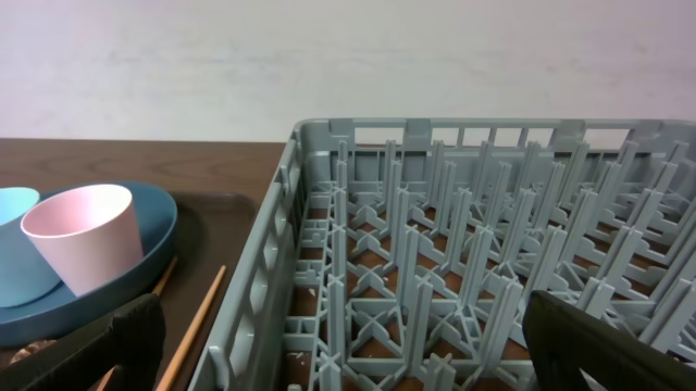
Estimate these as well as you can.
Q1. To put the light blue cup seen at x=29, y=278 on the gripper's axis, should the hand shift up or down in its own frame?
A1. down

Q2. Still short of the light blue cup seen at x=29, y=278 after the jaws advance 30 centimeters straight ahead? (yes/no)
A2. no

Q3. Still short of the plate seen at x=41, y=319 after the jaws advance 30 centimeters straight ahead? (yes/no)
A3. no

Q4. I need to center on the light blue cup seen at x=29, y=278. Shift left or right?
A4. left

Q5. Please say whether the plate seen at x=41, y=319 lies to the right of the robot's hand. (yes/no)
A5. no

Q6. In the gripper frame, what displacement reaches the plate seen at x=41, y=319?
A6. left: 21.6 centimeters; down: 11.4 centimeters; forward: 11.6 centimeters

